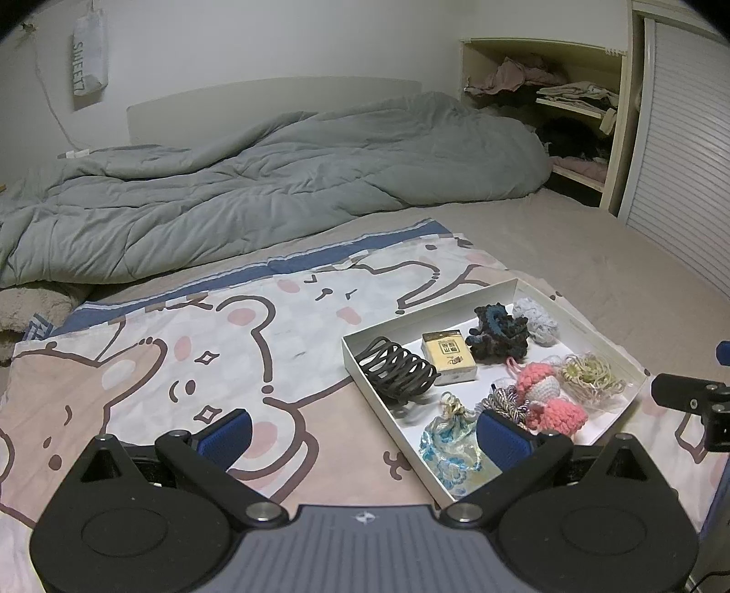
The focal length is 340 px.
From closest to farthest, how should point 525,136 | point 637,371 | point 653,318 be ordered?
point 637,371 < point 653,318 < point 525,136

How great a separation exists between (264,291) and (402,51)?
124.0cm

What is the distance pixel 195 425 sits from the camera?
35.6 centimetres

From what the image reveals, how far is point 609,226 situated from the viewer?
828mm

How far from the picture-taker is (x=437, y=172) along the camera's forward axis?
885 millimetres

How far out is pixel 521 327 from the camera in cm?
41.0

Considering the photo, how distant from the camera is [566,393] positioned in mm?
377

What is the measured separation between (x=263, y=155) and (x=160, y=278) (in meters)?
0.484

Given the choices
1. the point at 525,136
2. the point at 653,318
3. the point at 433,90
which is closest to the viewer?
the point at 653,318

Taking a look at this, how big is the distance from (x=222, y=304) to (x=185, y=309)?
6.6 cm

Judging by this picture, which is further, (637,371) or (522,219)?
(522,219)

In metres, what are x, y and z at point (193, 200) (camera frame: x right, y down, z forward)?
(-0.405, -0.313, 0.687)

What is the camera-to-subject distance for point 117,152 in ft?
2.390

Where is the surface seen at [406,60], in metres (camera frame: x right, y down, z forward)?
(0.173, -1.137, 1.075)

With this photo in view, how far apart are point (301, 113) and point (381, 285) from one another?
0.804 meters

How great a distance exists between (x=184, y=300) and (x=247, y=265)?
0.167 meters

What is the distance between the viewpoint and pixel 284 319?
1.655 feet

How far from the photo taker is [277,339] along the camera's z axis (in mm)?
473

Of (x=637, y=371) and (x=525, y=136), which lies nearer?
(x=637, y=371)

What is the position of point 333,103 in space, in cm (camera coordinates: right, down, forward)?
(-11.7, -86.2, 106.3)

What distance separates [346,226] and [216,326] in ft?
1.419

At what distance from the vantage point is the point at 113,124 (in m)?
0.748
